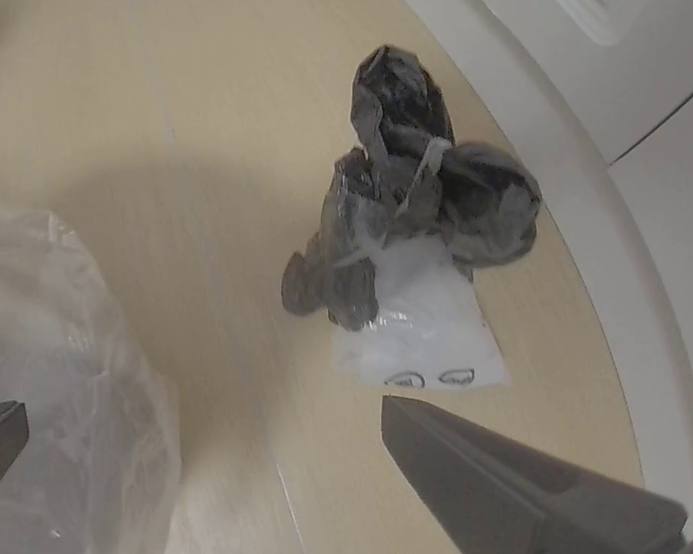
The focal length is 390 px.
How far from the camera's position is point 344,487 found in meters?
0.258

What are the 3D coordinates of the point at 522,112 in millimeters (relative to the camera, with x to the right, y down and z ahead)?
(142, -118, 289)

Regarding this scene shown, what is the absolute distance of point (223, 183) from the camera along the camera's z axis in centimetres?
28.8

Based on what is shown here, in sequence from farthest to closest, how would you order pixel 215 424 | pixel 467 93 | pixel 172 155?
pixel 467 93
pixel 172 155
pixel 215 424

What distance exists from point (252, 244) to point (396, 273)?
125 mm

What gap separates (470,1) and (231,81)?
0.696 feet

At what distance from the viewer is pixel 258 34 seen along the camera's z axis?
322 mm

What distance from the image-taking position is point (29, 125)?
0.273 metres

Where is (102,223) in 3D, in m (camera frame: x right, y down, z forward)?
(-0.194, -0.040, 0.267)

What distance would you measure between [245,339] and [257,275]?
1.82 inches

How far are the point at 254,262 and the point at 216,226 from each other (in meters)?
0.041

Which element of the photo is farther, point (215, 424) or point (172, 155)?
point (172, 155)

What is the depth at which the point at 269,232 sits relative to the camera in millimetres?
285

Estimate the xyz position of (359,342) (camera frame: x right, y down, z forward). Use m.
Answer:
(0.008, 0.036, 0.224)

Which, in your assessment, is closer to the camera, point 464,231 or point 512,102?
point 464,231

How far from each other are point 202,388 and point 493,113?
1.048ft

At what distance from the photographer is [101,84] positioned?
0.292m

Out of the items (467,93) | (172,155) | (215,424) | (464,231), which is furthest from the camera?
(467,93)

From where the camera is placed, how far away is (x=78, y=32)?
302 mm

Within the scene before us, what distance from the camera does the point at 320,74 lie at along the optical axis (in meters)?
0.318

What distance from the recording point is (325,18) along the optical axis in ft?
1.095

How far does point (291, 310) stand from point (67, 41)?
0.393 m
